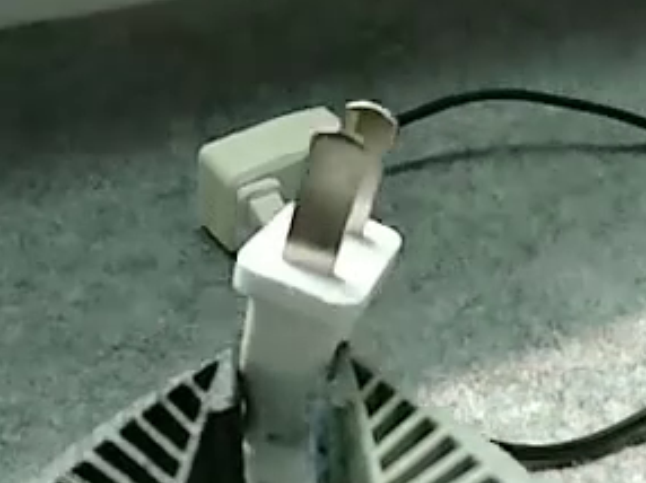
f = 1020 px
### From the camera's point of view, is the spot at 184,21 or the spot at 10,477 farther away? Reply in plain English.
the spot at 184,21

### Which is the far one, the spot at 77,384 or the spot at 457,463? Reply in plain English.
It's the spot at 77,384.

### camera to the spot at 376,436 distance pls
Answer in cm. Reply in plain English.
Close to 11.4 centimeters.

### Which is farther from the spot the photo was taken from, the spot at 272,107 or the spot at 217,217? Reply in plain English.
It's the spot at 272,107.

